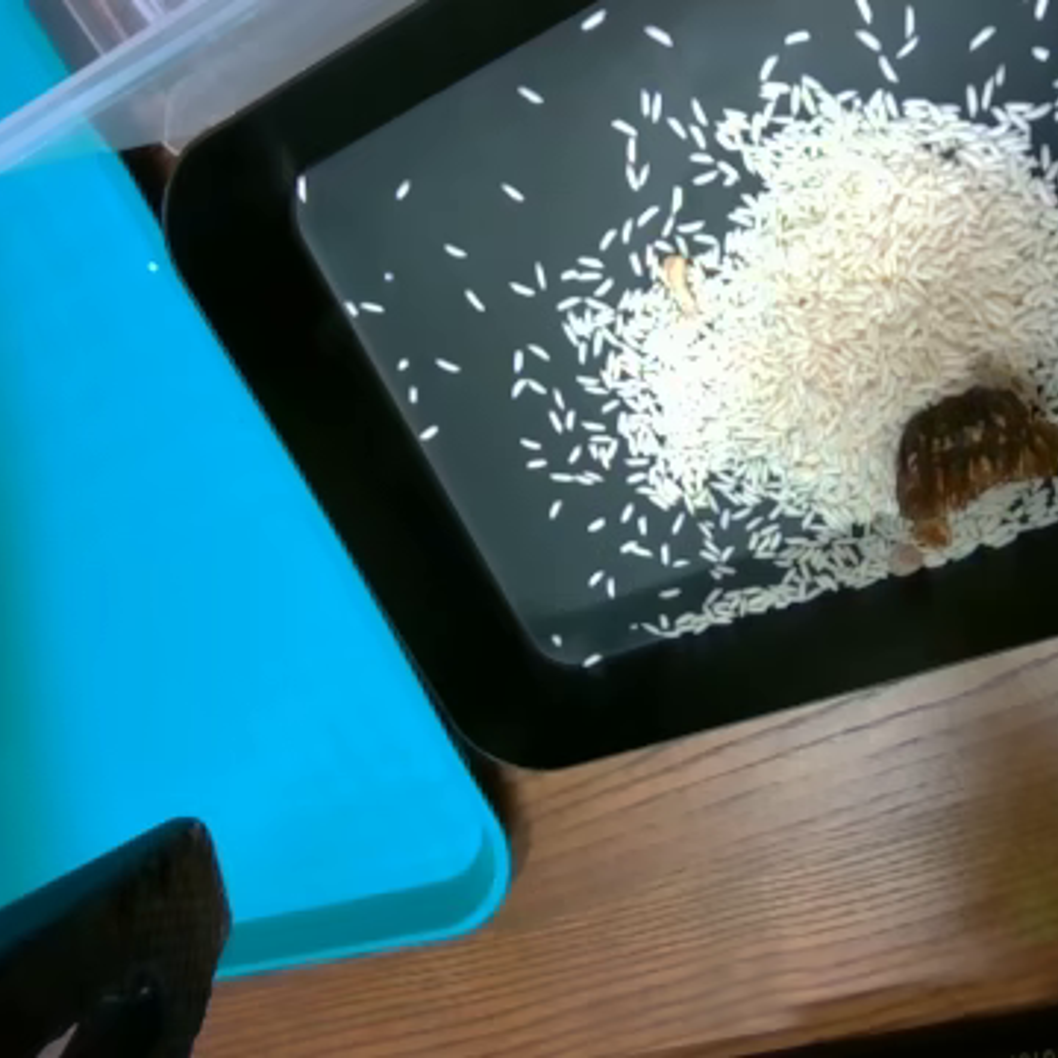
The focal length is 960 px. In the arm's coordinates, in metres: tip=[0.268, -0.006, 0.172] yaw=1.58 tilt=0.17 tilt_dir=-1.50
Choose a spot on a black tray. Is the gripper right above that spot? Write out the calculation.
Black tray: at (418, 177)
Spot straight below the gripper: (790, 380)
Error right in the image: about -0.100 m
Error up in the image: about 0.049 m
Image right, in the arm's axes = (cos(yaw), sin(yaw)) = (cos(1.58), sin(1.58)) = (-0.009, 1.000)
Image up, in the arm's axes = (-sin(yaw), cos(yaw)) = (-1.000, -0.009)
Move = error right * image right + error up * image up = -0.100 * (-0.009, 1.000) + 0.049 * (-1.000, -0.009) = (-0.048, -0.100) m
Goal = tip + move = (0.268, -0.006) + (-0.048, -0.100) = (0.220, -0.106) m
Distance to move = sqrt((-0.048)^2 + (-0.100)^2) = 0.111 m
Lined up (within 0.02 m)? 0.111 >= 0.02, so no
